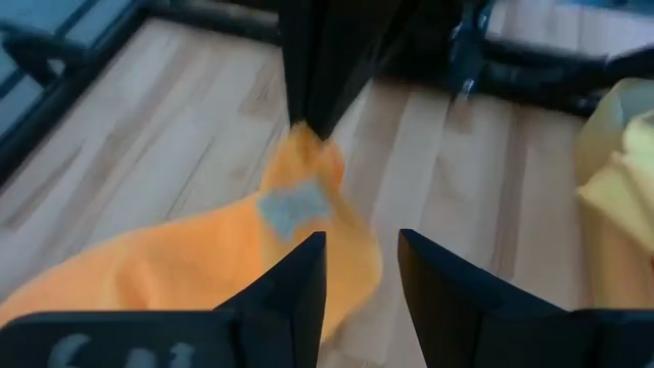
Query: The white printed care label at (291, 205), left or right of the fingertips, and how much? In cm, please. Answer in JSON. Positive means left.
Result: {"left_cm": 2.4}
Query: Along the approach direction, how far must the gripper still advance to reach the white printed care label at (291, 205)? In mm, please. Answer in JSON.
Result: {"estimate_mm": 17}
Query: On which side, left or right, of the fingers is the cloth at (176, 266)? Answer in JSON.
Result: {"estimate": "left"}
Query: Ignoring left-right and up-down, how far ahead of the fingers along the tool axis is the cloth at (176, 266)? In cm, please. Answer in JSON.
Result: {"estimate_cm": 15.1}
